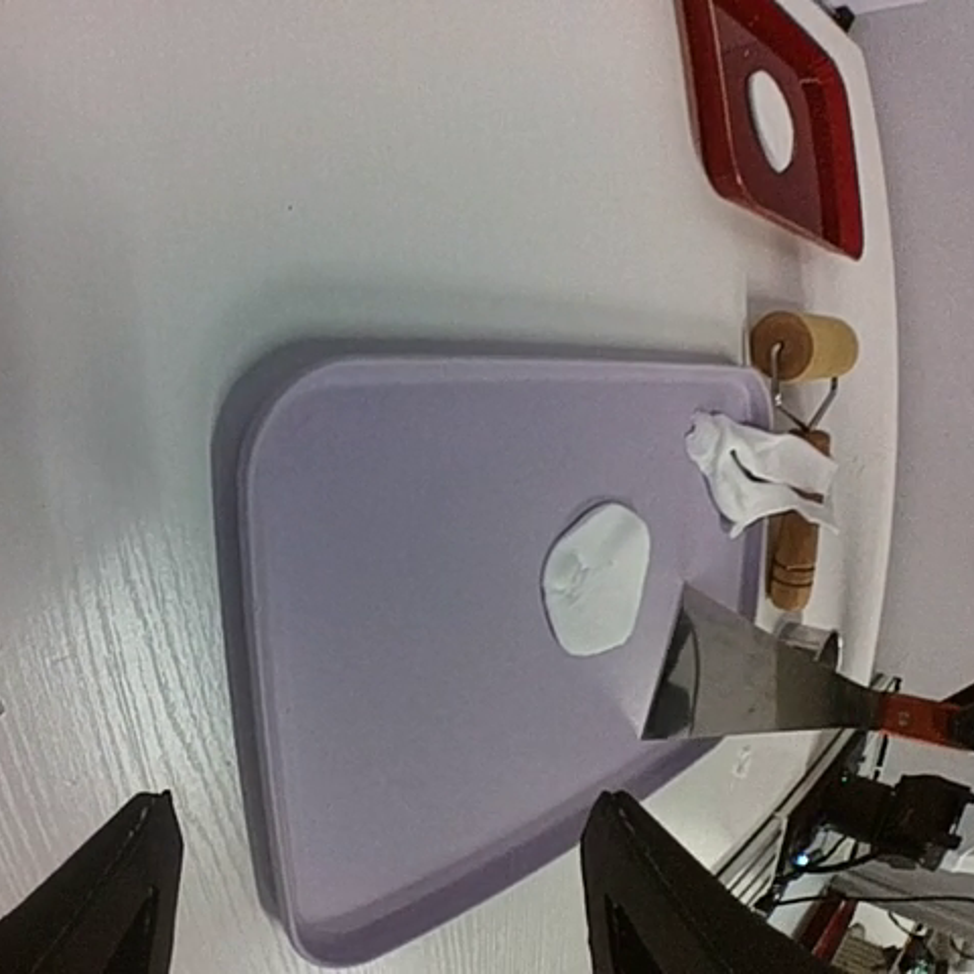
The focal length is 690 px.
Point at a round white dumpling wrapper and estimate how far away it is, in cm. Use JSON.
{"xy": [597, 579], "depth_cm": 28.1}
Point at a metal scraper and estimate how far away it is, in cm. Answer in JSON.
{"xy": [753, 680], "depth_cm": 31.0}
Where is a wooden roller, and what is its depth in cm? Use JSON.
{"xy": [804, 345], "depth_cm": 32.6}
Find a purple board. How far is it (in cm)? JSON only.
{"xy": [408, 548], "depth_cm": 22.4}
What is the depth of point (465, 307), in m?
0.231
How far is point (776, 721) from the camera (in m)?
0.301
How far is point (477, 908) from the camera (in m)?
0.273
